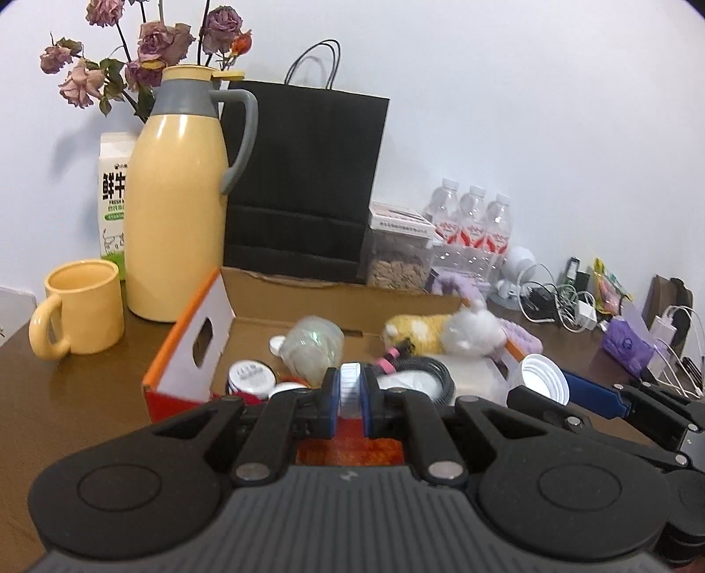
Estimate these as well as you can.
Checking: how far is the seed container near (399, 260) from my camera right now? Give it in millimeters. 528 mm
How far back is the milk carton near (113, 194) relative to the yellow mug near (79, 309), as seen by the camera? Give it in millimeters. 126 mm
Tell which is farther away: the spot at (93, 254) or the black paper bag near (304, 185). The spot at (93, 254)
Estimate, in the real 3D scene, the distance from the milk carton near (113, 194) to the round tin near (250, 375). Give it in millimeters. 357 mm
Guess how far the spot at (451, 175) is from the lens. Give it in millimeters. 604 mm
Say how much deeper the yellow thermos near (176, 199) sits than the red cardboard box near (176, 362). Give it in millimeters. 99 mm
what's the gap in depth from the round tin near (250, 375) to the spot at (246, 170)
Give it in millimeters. 195 mm
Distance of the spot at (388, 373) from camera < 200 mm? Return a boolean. False
